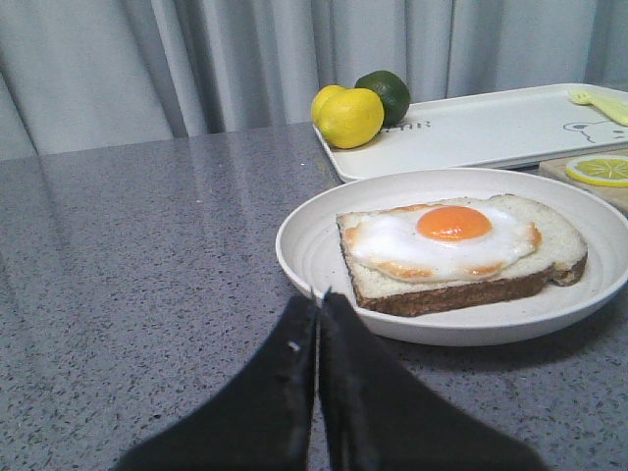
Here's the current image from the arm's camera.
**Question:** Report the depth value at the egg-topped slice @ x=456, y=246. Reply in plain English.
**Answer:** From the viewpoint of this photo, the egg-topped slice @ x=456, y=246 is 265 mm away.

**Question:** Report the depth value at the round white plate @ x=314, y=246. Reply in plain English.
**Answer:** From the viewpoint of this photo, the round white plate @ x=314, y=246 is 319 mm away.

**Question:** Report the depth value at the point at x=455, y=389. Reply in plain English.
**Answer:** From the viewpoint of this photo, the point at x=455, y=389 is 204 mm away.

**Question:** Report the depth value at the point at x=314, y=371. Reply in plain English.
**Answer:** From the viewpoint of this photo, the point at x=314, y=371 is 103 mm away.

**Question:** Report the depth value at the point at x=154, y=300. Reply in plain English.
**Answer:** From the viewpoint of this photo, the point at x=154, y=300 is 297 mm away.

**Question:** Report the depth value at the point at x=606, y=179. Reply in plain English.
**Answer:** From the viewpoint of this photo, the point at x=606, y=179 is 339 mm away.

